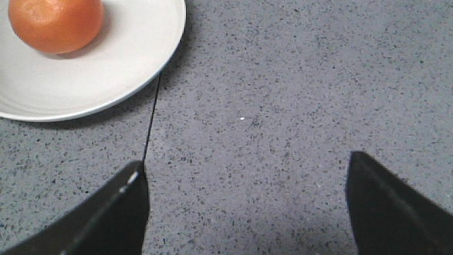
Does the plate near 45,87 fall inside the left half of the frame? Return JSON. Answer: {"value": "yes"}
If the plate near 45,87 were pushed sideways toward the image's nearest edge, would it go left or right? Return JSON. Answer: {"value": "left"}
